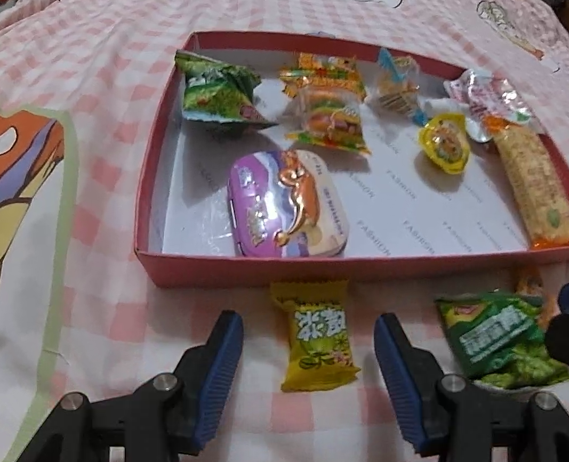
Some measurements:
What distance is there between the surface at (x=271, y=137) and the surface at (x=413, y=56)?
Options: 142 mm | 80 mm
142 mm
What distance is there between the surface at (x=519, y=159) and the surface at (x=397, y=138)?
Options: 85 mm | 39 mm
85 mm
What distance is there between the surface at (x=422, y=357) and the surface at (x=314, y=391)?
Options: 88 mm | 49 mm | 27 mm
49 mm
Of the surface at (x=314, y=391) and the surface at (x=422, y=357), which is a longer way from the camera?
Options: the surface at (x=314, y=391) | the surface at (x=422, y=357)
the surface at (x=314, y=391)
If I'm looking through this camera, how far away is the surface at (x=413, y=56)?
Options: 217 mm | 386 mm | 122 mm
217 mm
